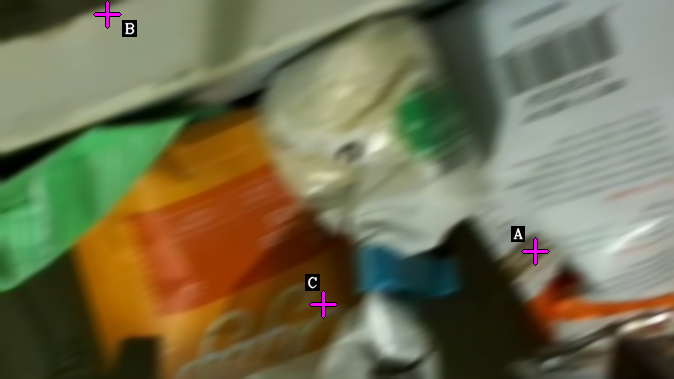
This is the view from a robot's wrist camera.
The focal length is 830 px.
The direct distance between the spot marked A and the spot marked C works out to 0.100 m.
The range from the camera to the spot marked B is 0.185 m.
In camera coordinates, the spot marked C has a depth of 0.264 m.
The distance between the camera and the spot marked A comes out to 0.325 m.
